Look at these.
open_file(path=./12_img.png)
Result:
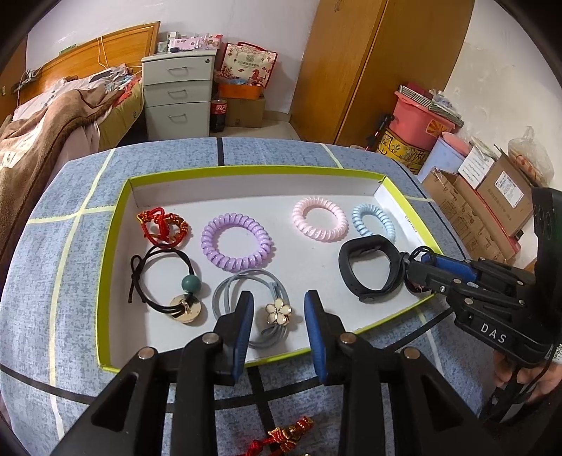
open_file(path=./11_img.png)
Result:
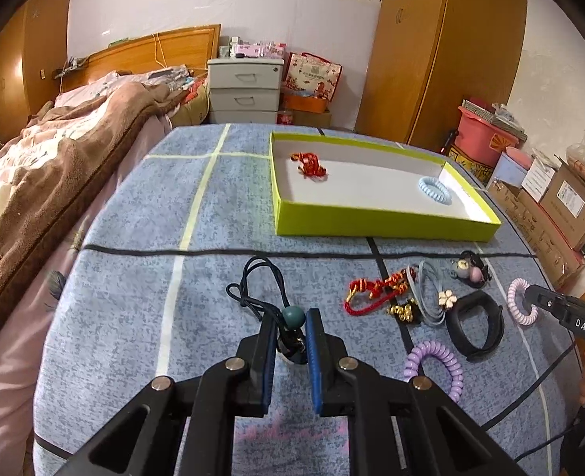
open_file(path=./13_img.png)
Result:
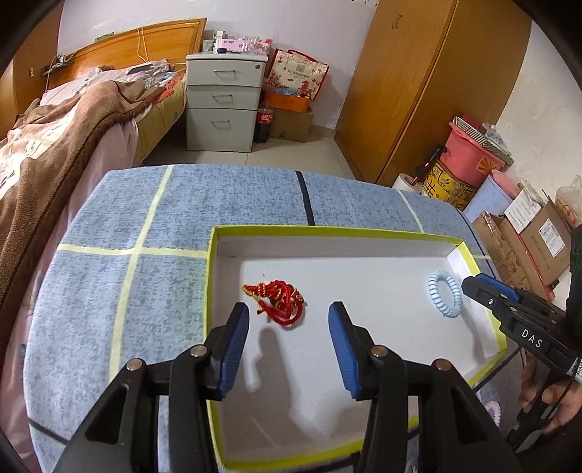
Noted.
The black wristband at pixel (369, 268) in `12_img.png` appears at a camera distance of 17.8 cm.
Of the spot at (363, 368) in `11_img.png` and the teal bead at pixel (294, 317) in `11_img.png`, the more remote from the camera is the teal bead at pixel (294, 317) in `11_img.png`.
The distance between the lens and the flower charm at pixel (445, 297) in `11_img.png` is 15.6 cm.
